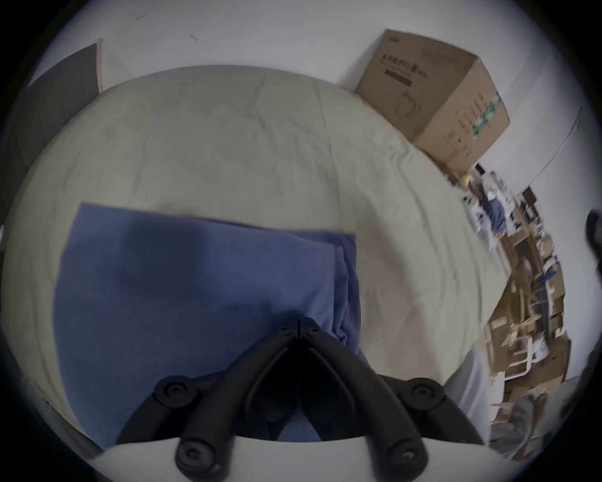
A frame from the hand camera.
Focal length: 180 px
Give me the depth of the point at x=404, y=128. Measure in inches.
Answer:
21.0
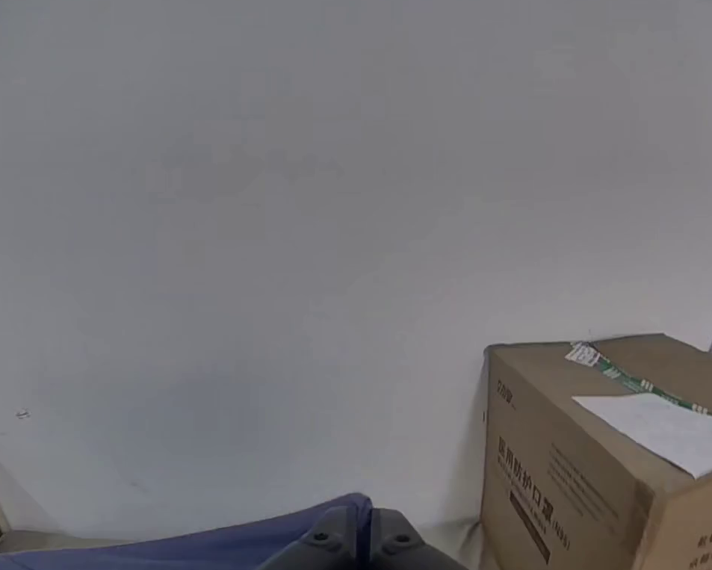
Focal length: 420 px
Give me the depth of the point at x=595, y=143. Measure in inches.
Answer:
34.4
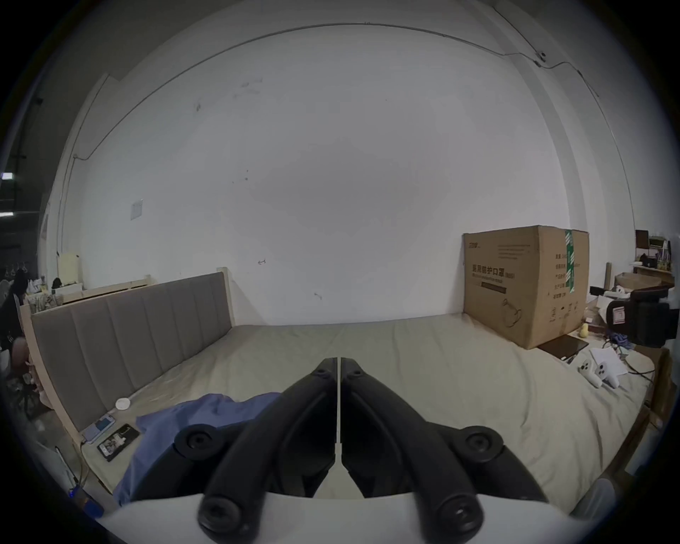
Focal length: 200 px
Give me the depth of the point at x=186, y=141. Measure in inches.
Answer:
42.6
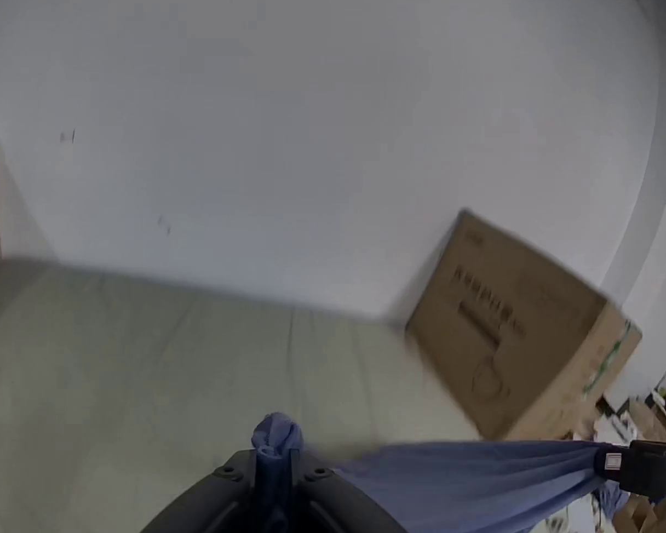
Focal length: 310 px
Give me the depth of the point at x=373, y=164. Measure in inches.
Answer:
35.3
